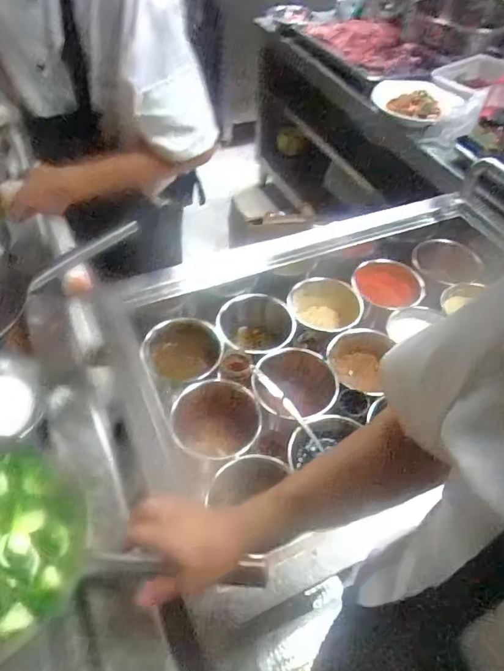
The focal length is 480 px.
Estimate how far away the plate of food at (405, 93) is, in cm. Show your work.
Opposite edges: (370, 94), (462, 104)
Real size ≈ 28.0 cm
Size in pixels = sqrt((462 - 370)^2 + (104 - 94)^2) = 93 px
Depth = focal length * real size / size in pixels = 480 * 28.0 / 93 = 144.5 cm
